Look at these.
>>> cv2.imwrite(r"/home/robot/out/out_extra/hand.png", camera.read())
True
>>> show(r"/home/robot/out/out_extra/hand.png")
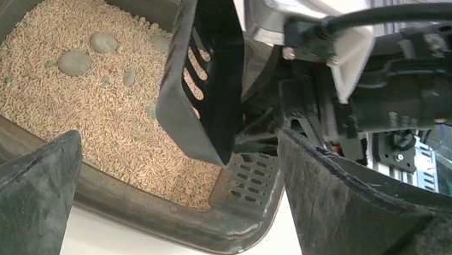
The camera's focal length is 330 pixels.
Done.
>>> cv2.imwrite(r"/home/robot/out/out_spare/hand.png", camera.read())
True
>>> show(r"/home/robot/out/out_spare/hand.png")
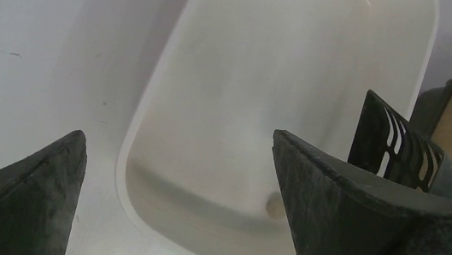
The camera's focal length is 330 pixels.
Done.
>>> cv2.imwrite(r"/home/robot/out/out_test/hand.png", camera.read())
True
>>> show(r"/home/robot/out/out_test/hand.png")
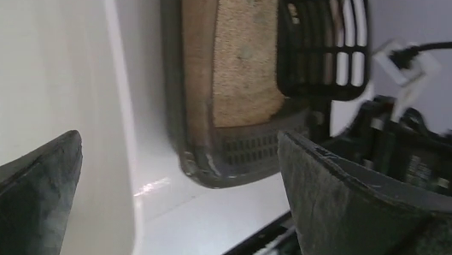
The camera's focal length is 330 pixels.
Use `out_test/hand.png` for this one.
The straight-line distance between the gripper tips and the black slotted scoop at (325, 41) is 11.5 inches.
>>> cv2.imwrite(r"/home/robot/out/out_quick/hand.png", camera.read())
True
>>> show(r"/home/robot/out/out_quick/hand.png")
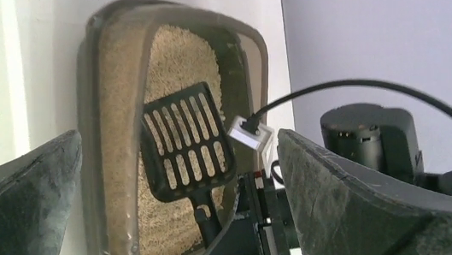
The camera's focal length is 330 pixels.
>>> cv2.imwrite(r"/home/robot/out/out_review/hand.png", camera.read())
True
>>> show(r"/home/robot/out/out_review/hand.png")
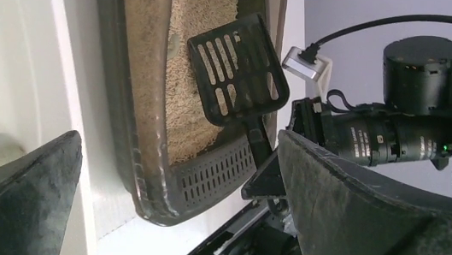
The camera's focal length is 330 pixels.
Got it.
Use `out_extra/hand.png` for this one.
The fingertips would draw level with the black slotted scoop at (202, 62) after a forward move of 3.7 inches.
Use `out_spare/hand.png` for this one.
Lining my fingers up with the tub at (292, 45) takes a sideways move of 6.3 inches to the right.
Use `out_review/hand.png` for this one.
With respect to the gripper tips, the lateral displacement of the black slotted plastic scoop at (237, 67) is 2.6 inches to the right.
